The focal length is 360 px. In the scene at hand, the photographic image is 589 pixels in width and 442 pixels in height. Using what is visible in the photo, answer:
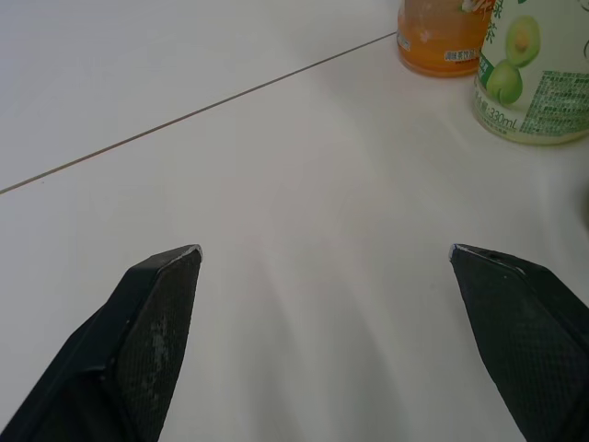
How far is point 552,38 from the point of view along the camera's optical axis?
146 millimetres

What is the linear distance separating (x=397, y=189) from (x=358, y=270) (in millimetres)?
48

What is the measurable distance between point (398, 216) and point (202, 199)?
3.99 inches

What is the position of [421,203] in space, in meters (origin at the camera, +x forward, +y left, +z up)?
(0.173, -0.060, 0.009)

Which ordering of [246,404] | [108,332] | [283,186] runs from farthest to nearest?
[283,186]
[246,404]
[108,332]

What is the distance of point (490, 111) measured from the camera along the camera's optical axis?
0.187 metres

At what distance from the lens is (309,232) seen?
173mm

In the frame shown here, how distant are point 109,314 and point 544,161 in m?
0.197

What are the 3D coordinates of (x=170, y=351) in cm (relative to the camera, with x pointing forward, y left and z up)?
(7.6, 2.7, -2.7)

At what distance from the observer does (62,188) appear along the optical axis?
0.214 meters

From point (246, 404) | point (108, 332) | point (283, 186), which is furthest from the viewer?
point (283, 186)

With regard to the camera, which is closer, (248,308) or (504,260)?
(504,260)

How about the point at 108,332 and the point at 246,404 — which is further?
the point at 246,404

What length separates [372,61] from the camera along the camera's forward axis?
0.236 meters

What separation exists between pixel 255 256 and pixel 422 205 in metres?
0.083

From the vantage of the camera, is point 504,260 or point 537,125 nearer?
point 504,260

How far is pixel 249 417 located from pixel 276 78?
0.198 m

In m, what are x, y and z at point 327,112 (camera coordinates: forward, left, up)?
(0.216, -0.018, 0.066)

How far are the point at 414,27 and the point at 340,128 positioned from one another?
0.078 meters

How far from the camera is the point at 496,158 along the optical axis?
18.1 centimetres

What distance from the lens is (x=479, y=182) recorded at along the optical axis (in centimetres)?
17.4

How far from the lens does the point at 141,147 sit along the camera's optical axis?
222 millimetres

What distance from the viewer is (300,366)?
0.471 ft
